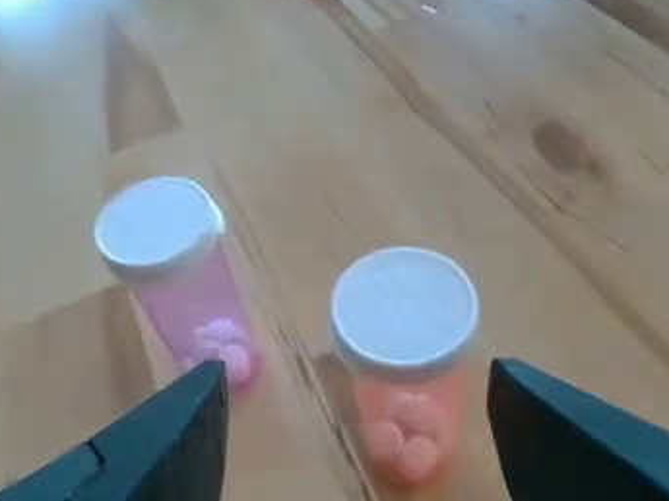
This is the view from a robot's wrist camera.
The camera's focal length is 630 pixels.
Suppose you tipped the photo onto its side so its top edge faced right. Which of the light pink bottle at (x=161, y=218) or the white cap at (x=402, y=296) would sit nearer the left edge? Answer: The white cap.
If the image is given a quarter turn clockwise, would the white cap at (x=402, y=296) end up below or above the light pink bottle at (x=161, y=218)? Answer: Below.
If this image were spun half a turn, would the gripper appear right of the light pink bottle at (x=161, y=218)? Answer: No.
